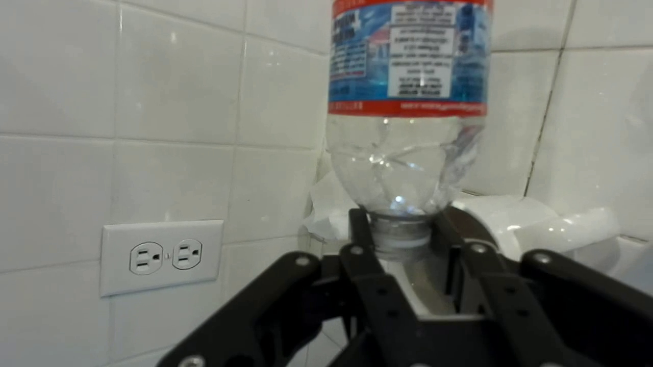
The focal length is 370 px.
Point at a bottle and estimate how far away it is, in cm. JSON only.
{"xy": [411, 45], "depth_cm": 12.6}
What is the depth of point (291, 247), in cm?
44.9
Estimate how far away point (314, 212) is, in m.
0.428
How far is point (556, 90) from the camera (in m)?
0.250
